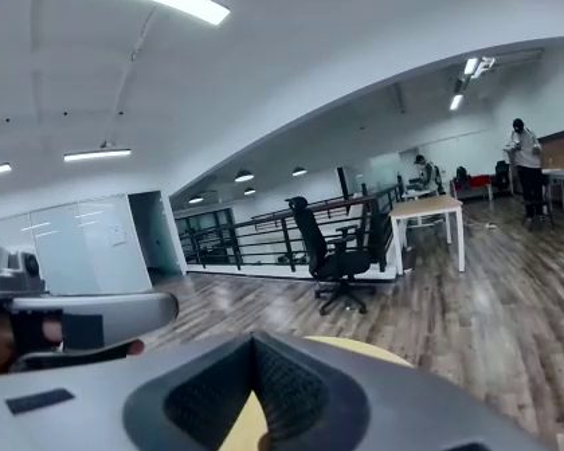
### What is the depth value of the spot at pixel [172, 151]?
Approx. 4.19 meters

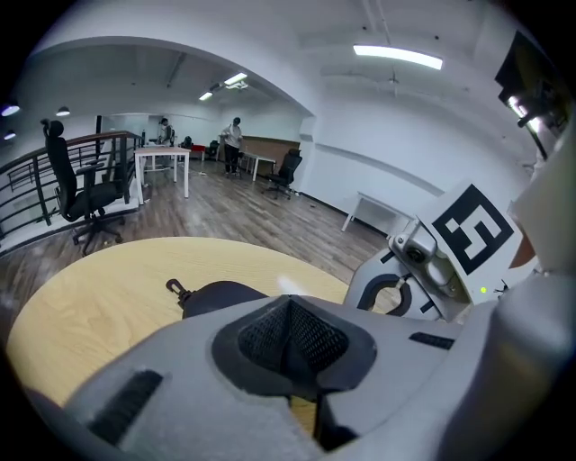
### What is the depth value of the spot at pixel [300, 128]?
Approx. 3.12 meters

